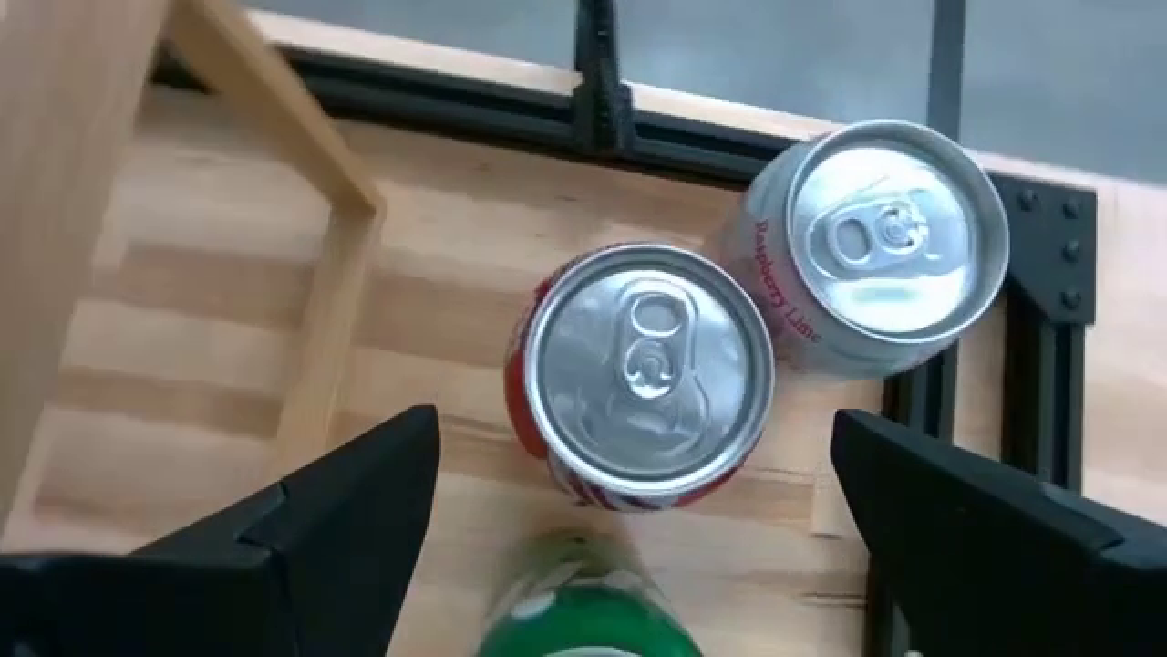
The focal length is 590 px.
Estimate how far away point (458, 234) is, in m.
0.26
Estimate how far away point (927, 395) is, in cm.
24.3
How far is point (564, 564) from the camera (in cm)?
17.7
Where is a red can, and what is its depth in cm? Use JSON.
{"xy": [637, 373], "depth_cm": 13.0}
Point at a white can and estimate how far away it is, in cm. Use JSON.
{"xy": [876, 238], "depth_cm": 13.9}
